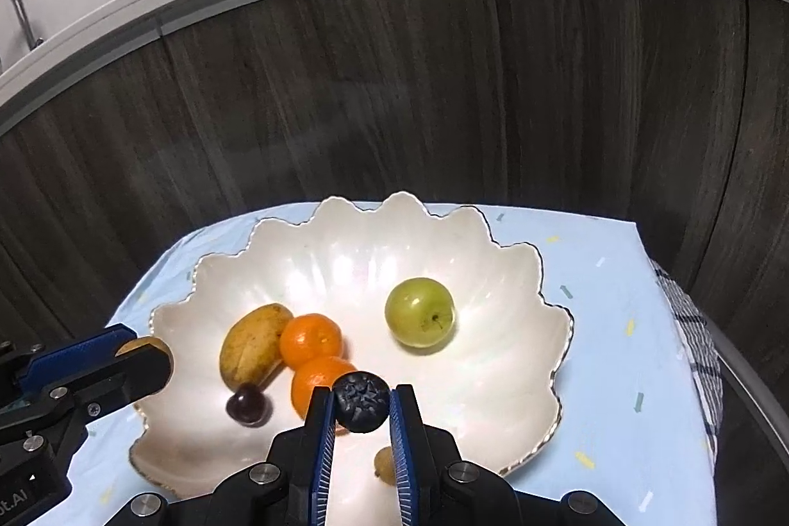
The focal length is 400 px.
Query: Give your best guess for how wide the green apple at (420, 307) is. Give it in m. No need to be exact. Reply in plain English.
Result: The green apple at (420, 307) is approximately 0.05 meters in width.
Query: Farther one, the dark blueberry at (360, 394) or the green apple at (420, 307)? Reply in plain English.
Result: Out of the dark blueberry at (360, 394) and the green apple at (420, 307), the one further from the camera is the green apple.
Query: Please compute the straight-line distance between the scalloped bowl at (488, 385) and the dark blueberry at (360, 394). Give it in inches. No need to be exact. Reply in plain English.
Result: The segment joining the scalloped bowl at (488, 385) and the dark blueberry at (360, 394) has a length of 6 inches.
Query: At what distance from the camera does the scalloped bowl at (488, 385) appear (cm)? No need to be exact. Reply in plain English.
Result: Looking through the camera, the scalloped bowl at (488, 385) is about 24 centimeters away.
